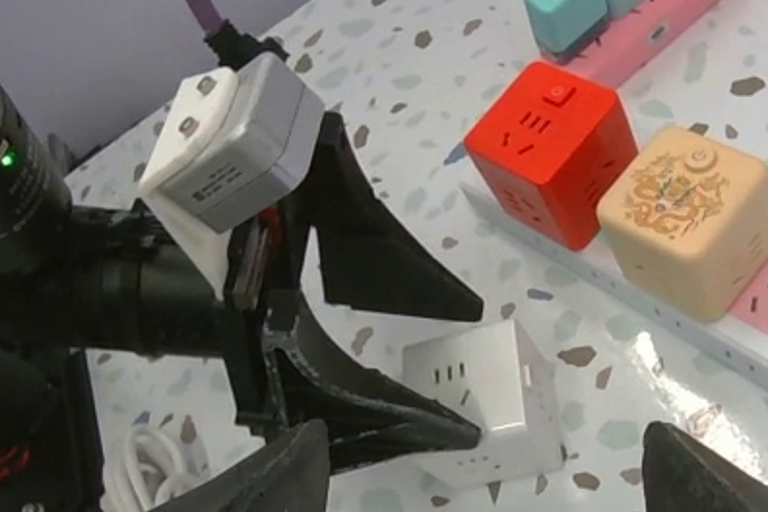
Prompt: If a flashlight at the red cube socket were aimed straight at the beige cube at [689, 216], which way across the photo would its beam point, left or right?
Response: right

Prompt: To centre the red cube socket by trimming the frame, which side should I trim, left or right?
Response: left

